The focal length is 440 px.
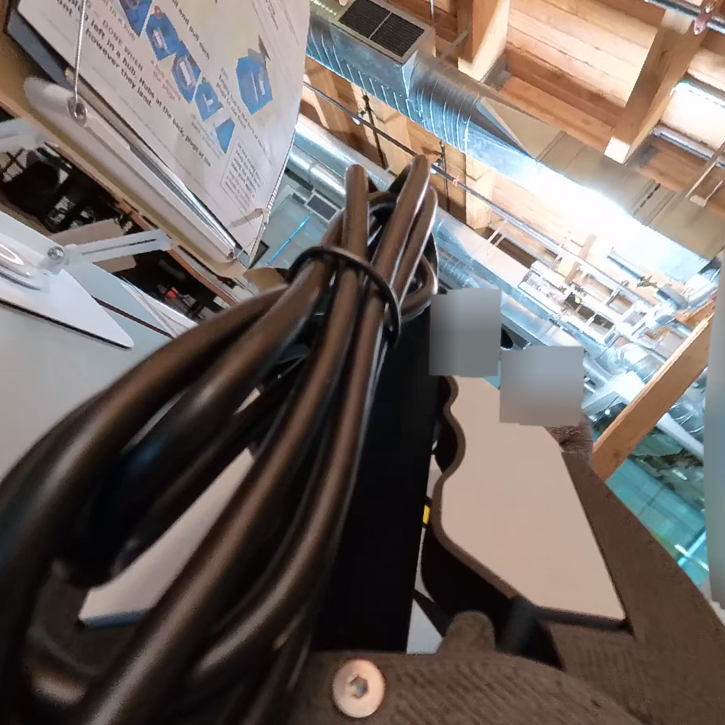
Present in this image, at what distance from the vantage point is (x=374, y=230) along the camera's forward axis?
11.0 centimetres

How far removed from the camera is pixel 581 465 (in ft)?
0.28

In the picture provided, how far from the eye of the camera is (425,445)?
120 mm

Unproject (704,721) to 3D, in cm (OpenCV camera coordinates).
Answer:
(4.0, 4.2, 4.8)

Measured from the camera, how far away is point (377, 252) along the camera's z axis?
103 millimetres

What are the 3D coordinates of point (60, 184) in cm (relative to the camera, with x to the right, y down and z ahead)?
(-278.5, -161.7, 419.9)

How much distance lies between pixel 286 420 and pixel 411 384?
0.06 meters

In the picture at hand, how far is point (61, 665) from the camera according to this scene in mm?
50

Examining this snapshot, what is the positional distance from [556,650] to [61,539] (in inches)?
2.47

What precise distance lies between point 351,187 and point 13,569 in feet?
0.33

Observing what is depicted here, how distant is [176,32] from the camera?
34.1cm

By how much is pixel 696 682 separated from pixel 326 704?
0.151 feet

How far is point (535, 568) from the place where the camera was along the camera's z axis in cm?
6.5

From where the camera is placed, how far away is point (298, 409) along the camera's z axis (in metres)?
0.07

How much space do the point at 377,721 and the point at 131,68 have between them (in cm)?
38.7

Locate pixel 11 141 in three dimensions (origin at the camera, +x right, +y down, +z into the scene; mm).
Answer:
(-235, -146, 306)

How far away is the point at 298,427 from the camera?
2.58 inches
